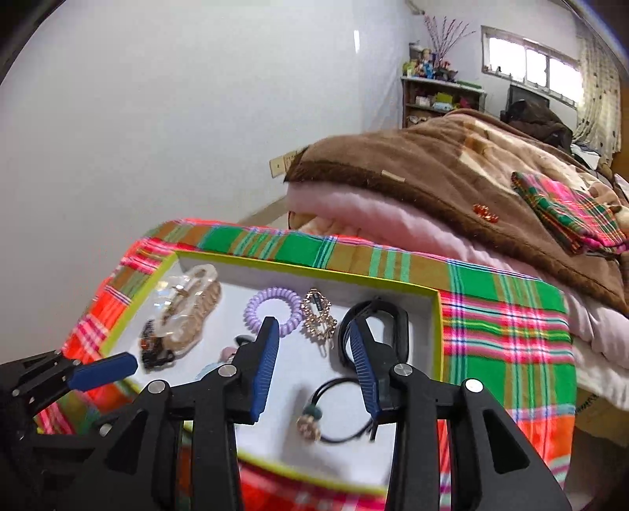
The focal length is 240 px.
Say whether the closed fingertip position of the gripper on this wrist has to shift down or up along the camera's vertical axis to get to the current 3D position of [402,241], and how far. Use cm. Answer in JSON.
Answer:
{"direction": "up", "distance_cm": 7.1}

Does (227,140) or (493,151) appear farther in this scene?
(227,140)

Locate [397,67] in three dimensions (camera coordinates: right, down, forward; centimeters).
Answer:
(72.0, -166.1, 145.2)

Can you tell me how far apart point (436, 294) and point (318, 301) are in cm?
9.9

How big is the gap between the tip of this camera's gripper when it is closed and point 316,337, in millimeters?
68

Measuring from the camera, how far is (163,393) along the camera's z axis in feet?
0.203

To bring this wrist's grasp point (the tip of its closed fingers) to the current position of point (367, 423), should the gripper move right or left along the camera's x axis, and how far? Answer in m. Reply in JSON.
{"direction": "right", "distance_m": 0.037}

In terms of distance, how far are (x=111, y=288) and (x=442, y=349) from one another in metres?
0.400

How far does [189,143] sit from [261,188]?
1.443 feet

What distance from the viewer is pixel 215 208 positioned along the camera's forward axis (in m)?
0.978

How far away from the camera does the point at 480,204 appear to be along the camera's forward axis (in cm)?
36.7

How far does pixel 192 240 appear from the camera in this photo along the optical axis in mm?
313

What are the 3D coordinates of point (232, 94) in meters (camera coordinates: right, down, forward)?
(-0.328, -0.691, 0.775)

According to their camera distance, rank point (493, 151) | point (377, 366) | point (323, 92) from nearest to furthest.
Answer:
point (377, 366)
point (493, 151)
point (323, 92)

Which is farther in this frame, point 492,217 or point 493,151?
point 493,151

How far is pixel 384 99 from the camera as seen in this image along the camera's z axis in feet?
4.972

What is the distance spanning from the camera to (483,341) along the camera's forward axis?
16.4 cm

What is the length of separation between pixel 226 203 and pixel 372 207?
82.9 centimetres

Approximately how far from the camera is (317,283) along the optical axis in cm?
21.3

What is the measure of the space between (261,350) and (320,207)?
35.6 cm

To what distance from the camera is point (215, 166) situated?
2.921 ft

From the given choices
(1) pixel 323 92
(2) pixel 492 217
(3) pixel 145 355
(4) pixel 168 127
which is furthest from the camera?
(1) pixel 323 92

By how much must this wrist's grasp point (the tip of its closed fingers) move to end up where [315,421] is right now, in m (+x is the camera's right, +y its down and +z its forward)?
(0.001, 0.064, 0.002)

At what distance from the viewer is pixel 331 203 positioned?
0.399m

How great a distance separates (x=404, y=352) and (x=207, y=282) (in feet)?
0.581

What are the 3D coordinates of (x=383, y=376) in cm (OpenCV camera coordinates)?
(2.5, 4.0, 7.6)

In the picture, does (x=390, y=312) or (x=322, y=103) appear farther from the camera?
(x=322, y=103)
